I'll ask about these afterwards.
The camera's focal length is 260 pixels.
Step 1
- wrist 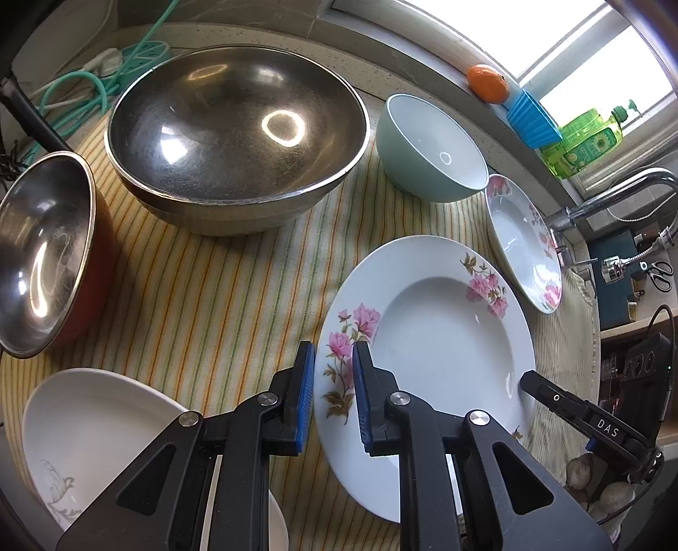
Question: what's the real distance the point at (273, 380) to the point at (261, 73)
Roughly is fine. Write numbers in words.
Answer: Seven inches.

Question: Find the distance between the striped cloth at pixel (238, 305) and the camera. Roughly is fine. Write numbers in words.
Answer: Six inches.

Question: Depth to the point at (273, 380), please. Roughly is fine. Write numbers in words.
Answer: Four inches.

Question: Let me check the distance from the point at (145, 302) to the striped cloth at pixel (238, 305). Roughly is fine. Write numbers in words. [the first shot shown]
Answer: Two inches.

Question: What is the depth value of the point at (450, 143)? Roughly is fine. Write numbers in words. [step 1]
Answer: Eight inches.

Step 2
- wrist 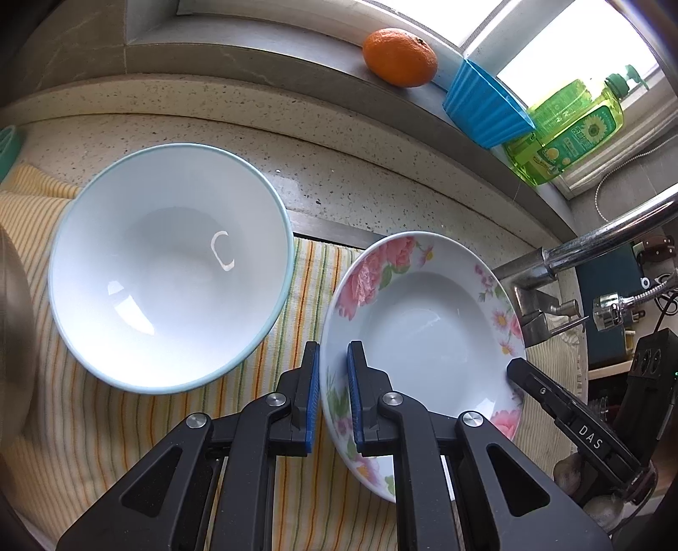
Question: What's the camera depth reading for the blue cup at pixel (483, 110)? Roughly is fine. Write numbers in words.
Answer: Seven inches.

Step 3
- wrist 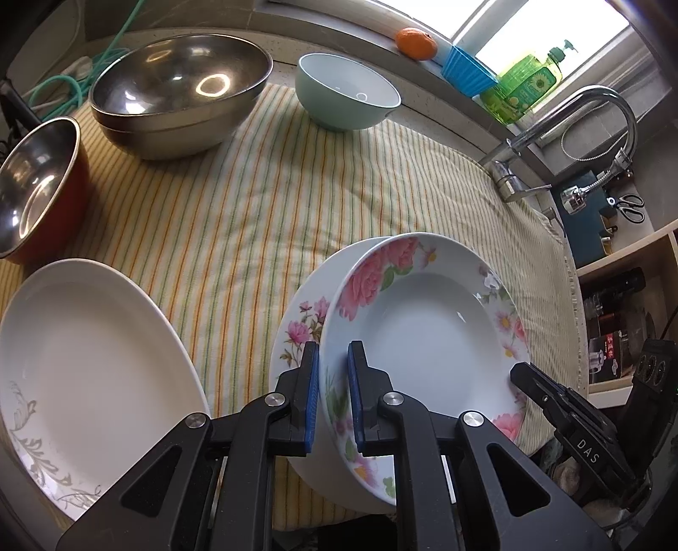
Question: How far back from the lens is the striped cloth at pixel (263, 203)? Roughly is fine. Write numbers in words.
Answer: Seven inches.

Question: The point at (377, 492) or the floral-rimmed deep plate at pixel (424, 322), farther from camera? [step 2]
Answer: The floral-rimmed deep plate at pixel (424, 322).

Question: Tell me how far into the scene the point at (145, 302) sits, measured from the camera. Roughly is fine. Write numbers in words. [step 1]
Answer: Five inches.

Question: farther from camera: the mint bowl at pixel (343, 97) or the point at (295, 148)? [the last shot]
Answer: The point at (295, 148).

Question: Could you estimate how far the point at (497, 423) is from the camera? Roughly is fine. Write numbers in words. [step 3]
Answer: Six inches.

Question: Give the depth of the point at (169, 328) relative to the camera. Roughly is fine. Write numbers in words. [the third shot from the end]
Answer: Five inches.

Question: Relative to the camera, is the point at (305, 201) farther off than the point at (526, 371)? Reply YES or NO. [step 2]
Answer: YES.

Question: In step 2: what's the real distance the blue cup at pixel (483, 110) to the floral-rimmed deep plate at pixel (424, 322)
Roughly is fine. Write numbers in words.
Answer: Nine inches.

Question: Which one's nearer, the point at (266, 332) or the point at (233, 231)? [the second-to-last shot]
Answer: The point at (266, 332).

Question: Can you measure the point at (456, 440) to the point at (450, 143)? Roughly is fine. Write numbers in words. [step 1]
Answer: Ten inches.

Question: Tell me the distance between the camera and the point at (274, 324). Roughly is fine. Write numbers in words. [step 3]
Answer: Six inches.

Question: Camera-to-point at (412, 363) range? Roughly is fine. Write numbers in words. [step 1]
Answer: Six inches.

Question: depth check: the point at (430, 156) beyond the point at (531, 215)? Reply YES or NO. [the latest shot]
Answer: NO.

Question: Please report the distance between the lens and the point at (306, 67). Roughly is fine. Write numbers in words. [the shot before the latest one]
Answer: Seven inches.

